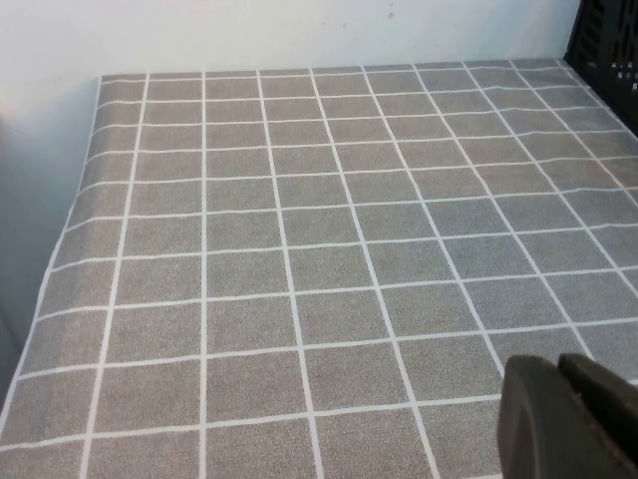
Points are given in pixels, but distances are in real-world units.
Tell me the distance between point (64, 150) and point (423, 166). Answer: ~387 millimetres
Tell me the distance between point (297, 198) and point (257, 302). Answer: ~112 millimetres
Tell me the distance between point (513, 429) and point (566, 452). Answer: ~26 millimetres
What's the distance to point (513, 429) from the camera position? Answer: ~103 millimetres
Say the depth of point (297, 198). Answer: ~436 millimetres
